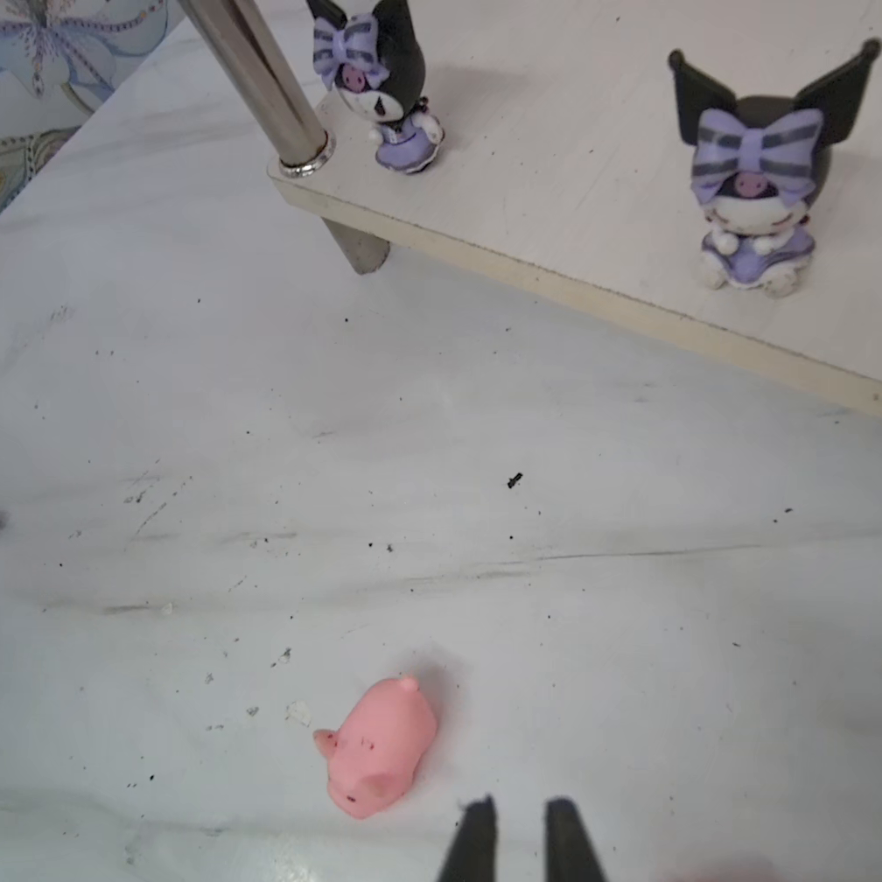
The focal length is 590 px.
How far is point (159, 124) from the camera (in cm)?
48.6
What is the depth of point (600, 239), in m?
0.217
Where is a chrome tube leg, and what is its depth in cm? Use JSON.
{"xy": [253, 67], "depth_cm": 25.1}
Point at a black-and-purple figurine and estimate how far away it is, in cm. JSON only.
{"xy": [370, 59], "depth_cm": 21.6}
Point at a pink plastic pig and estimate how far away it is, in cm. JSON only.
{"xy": [375, 749], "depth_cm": 20.7}
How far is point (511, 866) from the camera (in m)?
0.202
